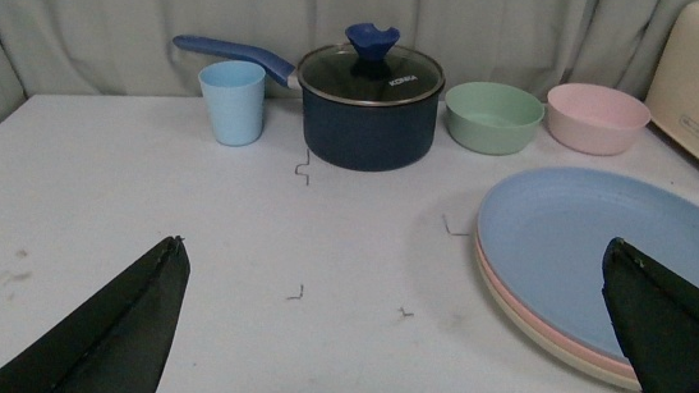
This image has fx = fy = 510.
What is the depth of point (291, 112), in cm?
70.2
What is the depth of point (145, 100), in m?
0.719
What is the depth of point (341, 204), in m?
0.524
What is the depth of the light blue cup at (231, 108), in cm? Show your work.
Physical span ≈ 10.2 cm
Opposite edges: (231, 60), (231, 145)
Span in the image = 145 − 60 = 85 px
Distance = focal length × physical span / span in the image = 510 × 10.2 / 85 = 61.2 cm
